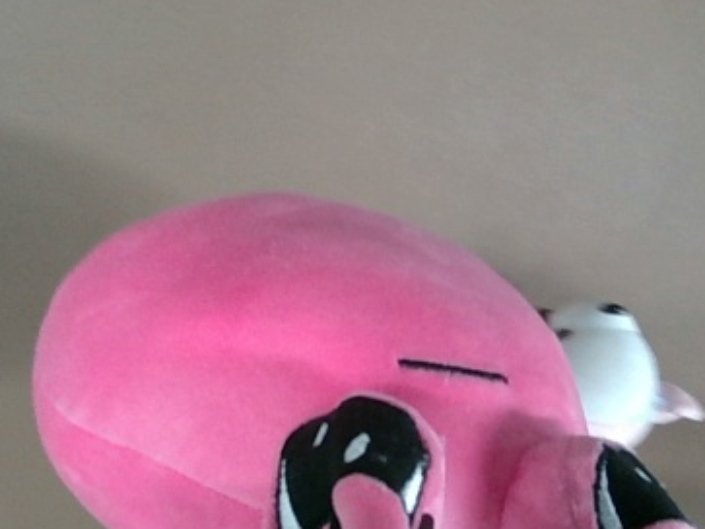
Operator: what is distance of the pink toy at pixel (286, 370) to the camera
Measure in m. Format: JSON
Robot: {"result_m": 0.188}
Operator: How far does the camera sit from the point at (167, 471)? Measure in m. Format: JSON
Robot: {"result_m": 0.184}
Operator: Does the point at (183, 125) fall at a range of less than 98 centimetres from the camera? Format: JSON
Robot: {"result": true}
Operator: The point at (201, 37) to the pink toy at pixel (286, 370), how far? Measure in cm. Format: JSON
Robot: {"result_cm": 39.4}
